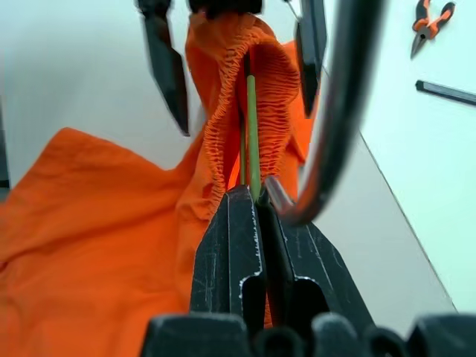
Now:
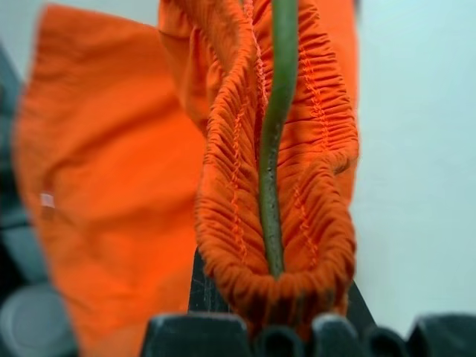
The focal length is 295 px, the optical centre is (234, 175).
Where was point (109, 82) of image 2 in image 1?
[87, 233]
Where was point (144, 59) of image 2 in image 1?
[123, 221]
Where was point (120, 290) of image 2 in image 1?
out of view
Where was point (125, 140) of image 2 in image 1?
[83, 290]
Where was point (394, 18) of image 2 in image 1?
[341, 226]
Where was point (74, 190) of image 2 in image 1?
[19, 329]
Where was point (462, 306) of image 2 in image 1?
out of view
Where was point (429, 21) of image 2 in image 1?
[367, 236]
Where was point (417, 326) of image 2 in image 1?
on the gripper
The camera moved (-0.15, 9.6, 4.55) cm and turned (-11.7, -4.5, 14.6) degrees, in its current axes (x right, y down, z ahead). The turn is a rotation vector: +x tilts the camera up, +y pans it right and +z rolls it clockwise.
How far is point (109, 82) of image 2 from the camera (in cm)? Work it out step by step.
In image 1: (87, 233)
Lens distortion: small
Corrected for the turn = (87, 233) rotated by (11.7, 4.5, -14.6) degrees = (129, 202)
Disparity in y = 202 - 82 = 120 px
Pixels from centre = 202 - 175 = 27 px
Depth = (focal length * move down - pixels from centre * move ahead) / disparity = (295 * 9.6 - 27 * 4.55) / 120 = (2832 - 122.85) / 120 = 2709.15 / 120 = 22.6 cm
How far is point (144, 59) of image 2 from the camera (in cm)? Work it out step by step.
In image 1: (123, 221)
Lens distortion: small
Corrected for the turn = (123, 221) rotated by (11.7, 4.5, -14.6) degrees = (157, 183)
Disparity in y = 183 - 59 = 124 px
Pixels from centre = 183 - 175 = 8 px
Depth = (focal length * move down - pixels from centre * move ahead) / disparity = (295 * 9.6 - 8 * 4.55) / 124 = (2832 - 36.4) / 124 = 2795.6 / 124 = 22.5 cm
